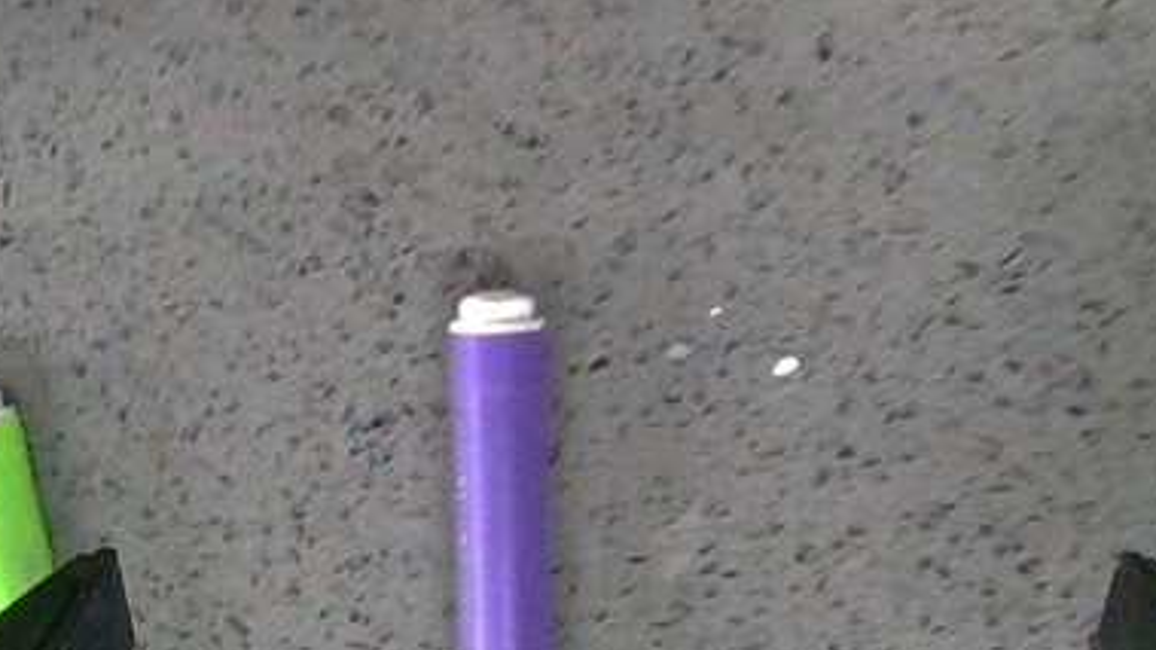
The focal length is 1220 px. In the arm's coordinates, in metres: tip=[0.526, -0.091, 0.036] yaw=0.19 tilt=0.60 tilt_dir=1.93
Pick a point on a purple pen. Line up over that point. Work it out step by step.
Purple pen: at (501, 376)
Going straight down, the gripper lands at: (602, 517)
Offset right in the picture ≈ -0.016 m
Offset up in the picture ≈ 0.022 m
Picture right, in the arm's axes = (cos(yaw), sin(yaw)) = (cos(0.19), sin(0.19)) = (0.982, 0.189)
Picture up, in the arm's axes = (-sin(yaw), cos(yaw)) = (-0.189, 0.982)
Move = offset right · picture right + offset up · picture up = -0.016 · (0.982, 0.189) + 0.022 · (-0.189, 0.982) = (-0.020, 0.019) m
New position = tip + move = (0.526, -0.091) + (-0.020, 0.019) = (0.506, -0.072) m
Length of the move = √((-0.020)² + 0.019²) = 0.028 m
Lined up to begin with (within 0.02 m)? 0.028 ≥ 0.02, so no
